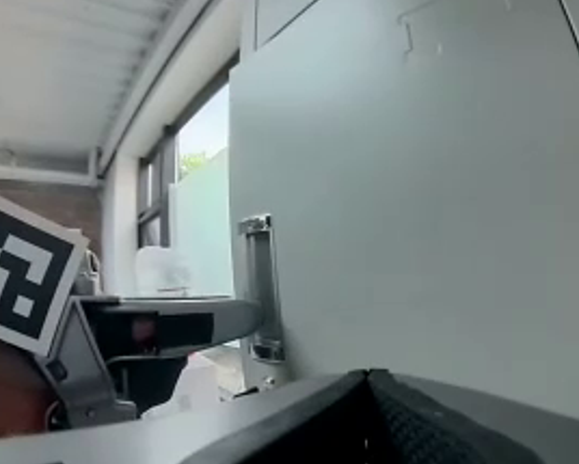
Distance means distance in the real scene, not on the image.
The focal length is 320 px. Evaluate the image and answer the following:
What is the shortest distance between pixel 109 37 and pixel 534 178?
2.747 meters

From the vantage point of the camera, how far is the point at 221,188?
205.1cm

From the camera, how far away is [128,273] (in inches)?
129.95

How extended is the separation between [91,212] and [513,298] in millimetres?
4375

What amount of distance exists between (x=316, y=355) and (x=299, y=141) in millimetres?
147

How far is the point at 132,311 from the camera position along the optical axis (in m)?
0.194

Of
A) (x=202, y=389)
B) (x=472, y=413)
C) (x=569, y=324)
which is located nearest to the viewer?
(x=472, y=413)

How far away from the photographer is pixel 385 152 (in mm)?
171

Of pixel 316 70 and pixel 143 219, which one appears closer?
pixel 316 70

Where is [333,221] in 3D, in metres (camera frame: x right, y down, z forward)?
(0.027, -0.006, 0.200)

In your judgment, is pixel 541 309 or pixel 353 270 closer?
pixel 541 309

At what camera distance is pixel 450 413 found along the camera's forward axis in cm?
7.6

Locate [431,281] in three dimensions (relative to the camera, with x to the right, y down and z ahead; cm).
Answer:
(6.8, 2.6, 14.9)

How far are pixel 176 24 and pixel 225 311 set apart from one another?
213.5 centimetres

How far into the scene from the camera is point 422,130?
0.152m

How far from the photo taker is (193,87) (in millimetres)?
2314

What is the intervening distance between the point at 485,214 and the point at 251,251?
17.6 centimetres

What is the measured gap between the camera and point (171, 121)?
110.99 inches

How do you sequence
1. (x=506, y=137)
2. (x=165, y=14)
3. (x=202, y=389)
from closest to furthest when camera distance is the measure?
1. (x=506, y=137)
2. (x=202, y=389)
3. (x=165, y=14)

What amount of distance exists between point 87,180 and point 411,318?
4.361 meters

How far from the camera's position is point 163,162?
9.491 ft

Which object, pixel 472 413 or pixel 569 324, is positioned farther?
pixel 569 324

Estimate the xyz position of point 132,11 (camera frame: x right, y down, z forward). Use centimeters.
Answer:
(-108.6, -137.6, 185.0)
